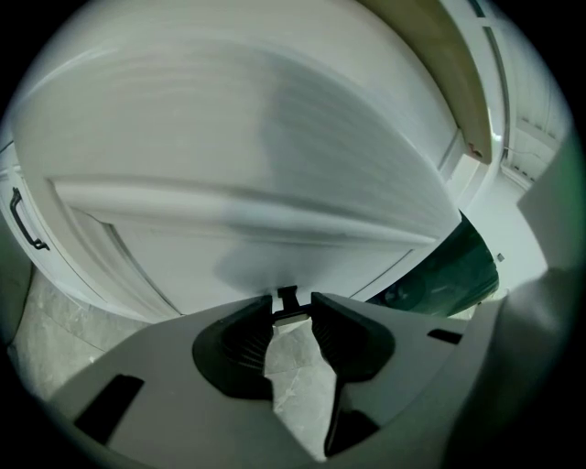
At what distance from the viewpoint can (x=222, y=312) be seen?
0.07 meters

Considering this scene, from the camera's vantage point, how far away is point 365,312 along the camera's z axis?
63 millimetres

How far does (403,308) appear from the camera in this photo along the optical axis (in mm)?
414

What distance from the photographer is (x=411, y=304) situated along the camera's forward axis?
1.287 ft

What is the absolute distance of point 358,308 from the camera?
6.9 cm
